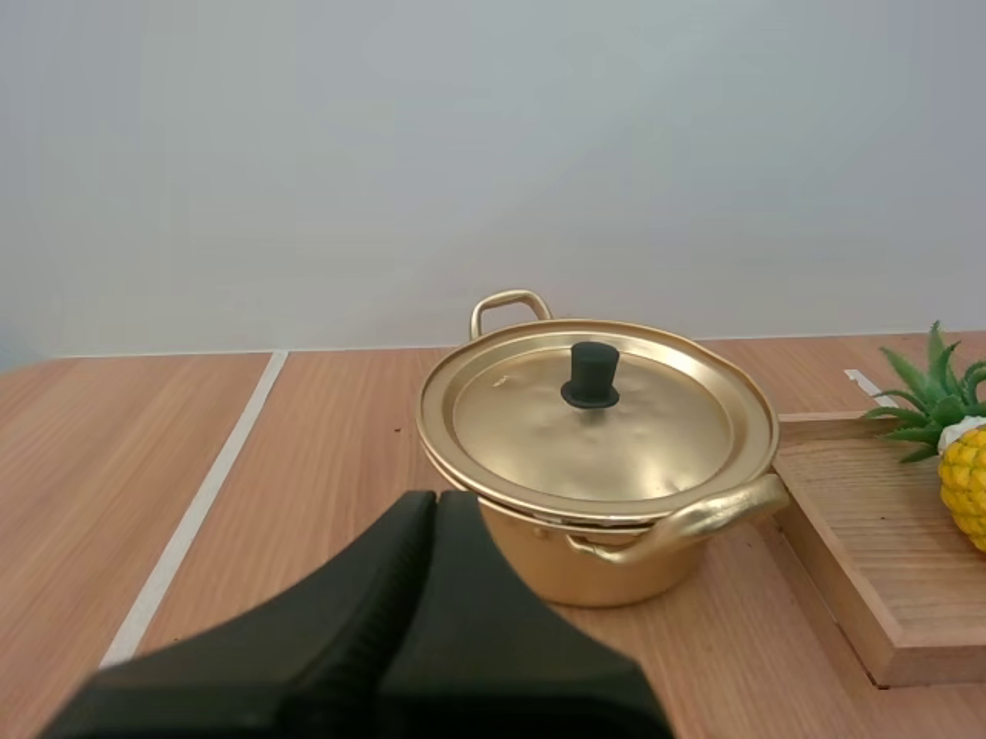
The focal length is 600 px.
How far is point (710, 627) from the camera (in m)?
0.267
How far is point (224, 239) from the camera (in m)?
0.447
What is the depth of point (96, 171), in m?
0.416
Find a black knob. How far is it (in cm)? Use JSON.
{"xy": [590, 388], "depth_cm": 28.1}
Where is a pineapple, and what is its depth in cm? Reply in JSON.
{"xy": [946, 422], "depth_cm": 31.7}
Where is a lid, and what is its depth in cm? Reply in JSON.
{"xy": [570, 419], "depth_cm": 27.7}
